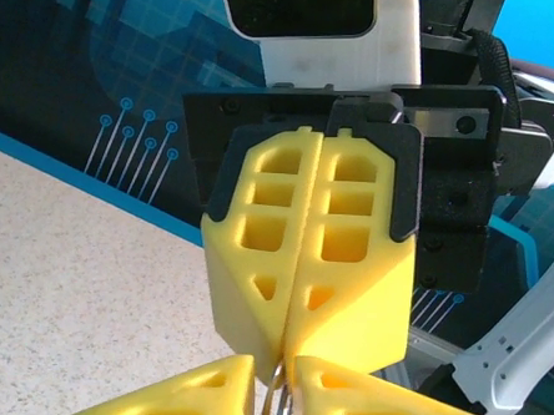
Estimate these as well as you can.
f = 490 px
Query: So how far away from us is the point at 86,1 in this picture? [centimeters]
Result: 65 cm
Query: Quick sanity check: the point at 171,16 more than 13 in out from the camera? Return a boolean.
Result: true
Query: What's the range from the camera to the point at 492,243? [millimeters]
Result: 789 mm
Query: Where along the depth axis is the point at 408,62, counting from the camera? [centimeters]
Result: 15 cm
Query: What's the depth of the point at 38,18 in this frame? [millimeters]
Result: 657 mm
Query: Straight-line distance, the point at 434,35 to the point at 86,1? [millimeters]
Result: 585 mm
